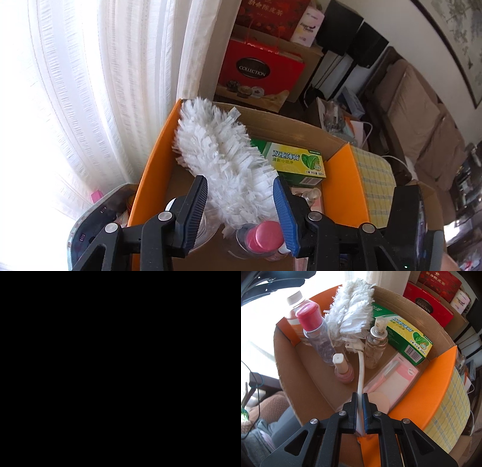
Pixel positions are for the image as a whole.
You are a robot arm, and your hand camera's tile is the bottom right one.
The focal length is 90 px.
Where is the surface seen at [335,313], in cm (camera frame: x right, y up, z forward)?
(-3.9, 9.7, 13.3)

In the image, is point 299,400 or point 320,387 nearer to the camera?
point 299,400

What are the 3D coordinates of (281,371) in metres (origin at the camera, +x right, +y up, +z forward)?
(-0.101, 0.000, 0.091)

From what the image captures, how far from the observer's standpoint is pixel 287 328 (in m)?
0.157

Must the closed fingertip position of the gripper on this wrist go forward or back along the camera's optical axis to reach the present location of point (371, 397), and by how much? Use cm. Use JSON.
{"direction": "forward", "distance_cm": 2.7}

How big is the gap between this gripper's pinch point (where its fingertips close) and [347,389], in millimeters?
44

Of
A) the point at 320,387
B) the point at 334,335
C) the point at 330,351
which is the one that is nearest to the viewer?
the point at 334,335

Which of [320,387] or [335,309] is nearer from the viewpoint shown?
[335,309]

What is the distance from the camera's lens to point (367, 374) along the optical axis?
174mm

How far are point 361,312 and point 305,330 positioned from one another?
0.085 m

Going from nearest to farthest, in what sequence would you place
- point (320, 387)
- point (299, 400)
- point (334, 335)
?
point (299, 400) → point (334, 335) → point (320, 387)

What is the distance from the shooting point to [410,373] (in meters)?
0.170

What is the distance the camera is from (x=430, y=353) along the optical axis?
16.6cm

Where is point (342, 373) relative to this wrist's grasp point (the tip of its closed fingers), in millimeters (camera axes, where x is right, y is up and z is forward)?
(-24, 34, 1)

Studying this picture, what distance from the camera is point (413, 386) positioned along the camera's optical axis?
164 millimetres

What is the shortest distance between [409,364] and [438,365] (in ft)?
0.214

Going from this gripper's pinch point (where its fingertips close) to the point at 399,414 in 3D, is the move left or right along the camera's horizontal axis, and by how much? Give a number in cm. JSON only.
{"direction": "right", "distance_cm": 5.9}

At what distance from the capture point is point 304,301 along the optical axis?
10.6cm

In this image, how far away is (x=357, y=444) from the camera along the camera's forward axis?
0.360 feet

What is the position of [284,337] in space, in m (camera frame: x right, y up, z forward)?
(-0.178, 0.080, 0.161)

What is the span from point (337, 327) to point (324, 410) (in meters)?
0.127

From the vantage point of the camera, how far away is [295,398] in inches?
3.42

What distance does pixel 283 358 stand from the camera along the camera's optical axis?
0.373 feet

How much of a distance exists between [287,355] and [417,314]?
272 millimetres

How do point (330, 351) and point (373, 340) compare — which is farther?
point (330, 351)

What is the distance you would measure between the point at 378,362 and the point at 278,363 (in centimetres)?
17.4

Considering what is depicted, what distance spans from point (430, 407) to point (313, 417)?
134mm
